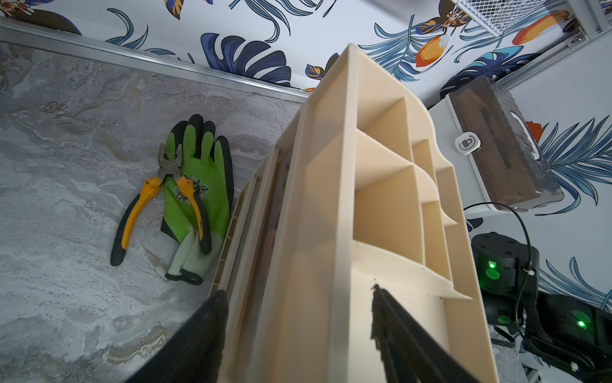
Q: lateral offset of the green work glove at (x=207, y=160) from the end effector's fingertips. Spell it out. -> left six inches
How far forward along the approach axis does the green work glove at (x=207, y=160) sit relative to the gripper's fingertips? Spell it out. -> ten inches
